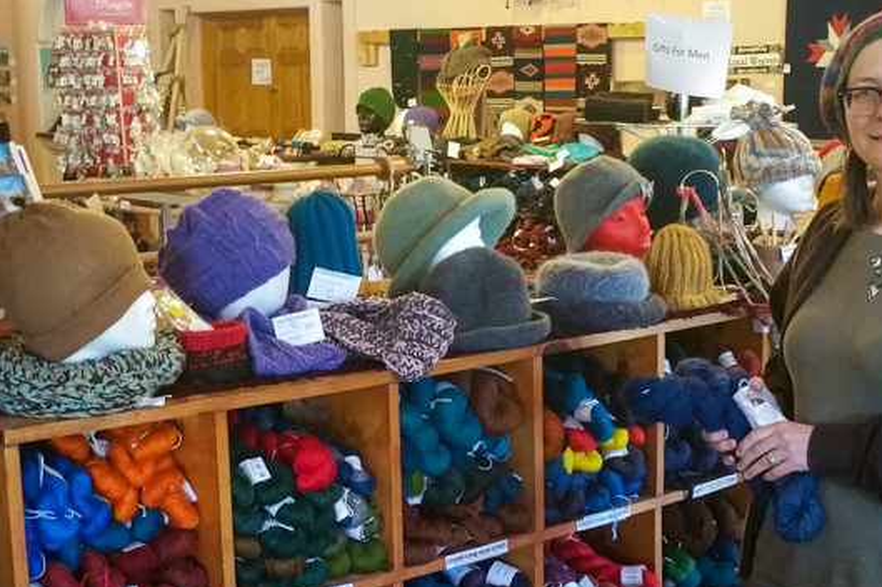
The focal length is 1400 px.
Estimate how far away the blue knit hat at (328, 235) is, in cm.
260.2
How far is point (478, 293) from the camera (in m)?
2.500
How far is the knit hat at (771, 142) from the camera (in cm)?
325.8
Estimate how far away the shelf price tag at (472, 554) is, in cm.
256.3
